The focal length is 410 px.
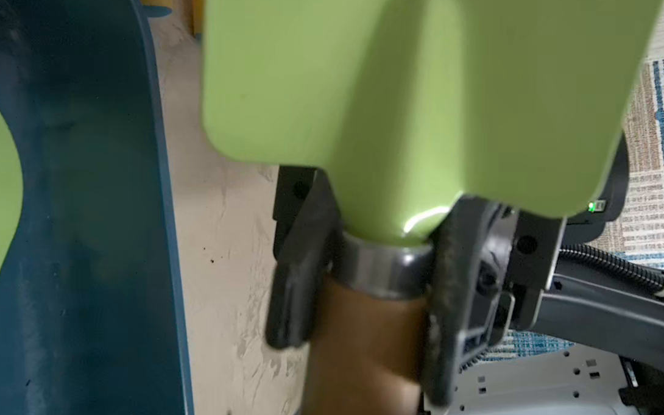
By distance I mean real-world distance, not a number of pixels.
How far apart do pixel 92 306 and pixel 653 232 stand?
0.702m

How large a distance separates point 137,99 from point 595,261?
0.299 meters

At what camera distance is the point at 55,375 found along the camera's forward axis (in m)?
0.220

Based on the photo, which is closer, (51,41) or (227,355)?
(51,41)

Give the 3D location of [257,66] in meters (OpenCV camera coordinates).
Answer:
(-0.011, -0.020, 0.061)

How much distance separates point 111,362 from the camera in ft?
0.722

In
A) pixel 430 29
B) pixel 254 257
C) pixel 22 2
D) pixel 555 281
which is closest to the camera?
pixel 430 29

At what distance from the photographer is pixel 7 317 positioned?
0.671 ft

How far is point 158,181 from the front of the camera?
0.677 feet

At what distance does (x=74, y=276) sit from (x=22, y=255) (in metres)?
0.024

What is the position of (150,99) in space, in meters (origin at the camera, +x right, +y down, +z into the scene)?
(-0.087, -0.050, 0.202)

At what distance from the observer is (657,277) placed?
0.276 meters

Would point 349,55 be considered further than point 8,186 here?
No

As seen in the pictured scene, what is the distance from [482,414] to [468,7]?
1.370 ft

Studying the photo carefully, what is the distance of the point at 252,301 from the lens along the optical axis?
387 millimetres

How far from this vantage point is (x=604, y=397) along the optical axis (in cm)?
34.3

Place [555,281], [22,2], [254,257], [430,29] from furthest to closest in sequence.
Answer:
[254,257] > [555,281] > [22,2] > [430,29]

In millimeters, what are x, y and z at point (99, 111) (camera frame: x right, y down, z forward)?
(-113, -45, 208)

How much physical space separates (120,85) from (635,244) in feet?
2.273

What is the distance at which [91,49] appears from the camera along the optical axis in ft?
0.665

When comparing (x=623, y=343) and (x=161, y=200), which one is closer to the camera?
(x=161, y=200)

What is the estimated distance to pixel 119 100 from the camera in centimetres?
20.5

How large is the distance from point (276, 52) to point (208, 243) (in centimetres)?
29.6
